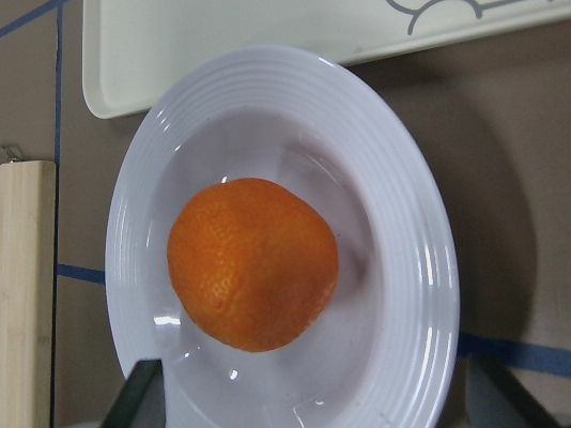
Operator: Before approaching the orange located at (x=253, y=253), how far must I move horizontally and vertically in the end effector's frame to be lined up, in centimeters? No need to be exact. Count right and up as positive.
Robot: (-2, 3)
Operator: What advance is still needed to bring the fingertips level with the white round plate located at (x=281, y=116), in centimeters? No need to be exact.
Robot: 8
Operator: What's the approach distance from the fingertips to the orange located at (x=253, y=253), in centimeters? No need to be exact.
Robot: 4
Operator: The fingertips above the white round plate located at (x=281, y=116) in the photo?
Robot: no
